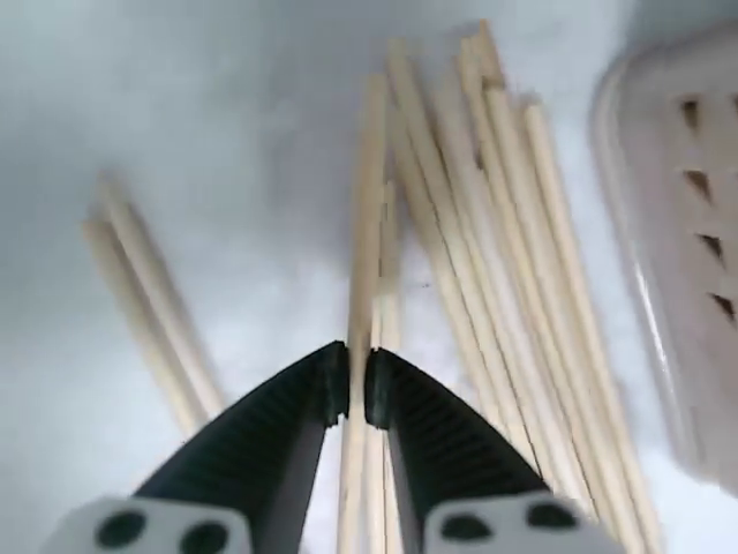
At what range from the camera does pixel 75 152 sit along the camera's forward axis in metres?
0.132

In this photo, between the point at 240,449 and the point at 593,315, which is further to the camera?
the point at 593,315

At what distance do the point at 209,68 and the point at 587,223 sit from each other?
10.9 centimetres

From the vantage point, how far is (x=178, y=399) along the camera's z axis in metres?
0.150

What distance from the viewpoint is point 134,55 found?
127mm

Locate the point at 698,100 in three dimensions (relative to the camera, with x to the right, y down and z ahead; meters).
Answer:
(0.069, -0.038, 0.113)

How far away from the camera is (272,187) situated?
0.138m

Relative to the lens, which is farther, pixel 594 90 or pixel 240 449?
pixel 594 90

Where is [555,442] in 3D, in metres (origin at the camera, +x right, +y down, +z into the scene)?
(0.054, 0.052, 0.163)

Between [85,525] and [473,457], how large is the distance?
61 mm

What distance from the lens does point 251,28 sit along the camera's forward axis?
0.420ft

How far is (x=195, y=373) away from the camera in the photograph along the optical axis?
5.83 inches

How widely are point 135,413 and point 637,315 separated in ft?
0.490

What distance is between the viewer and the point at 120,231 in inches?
5.40

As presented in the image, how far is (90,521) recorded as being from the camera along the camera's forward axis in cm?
7.3

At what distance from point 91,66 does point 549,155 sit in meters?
0.118

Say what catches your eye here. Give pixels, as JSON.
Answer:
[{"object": "single chopstick", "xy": [368, 221]}]
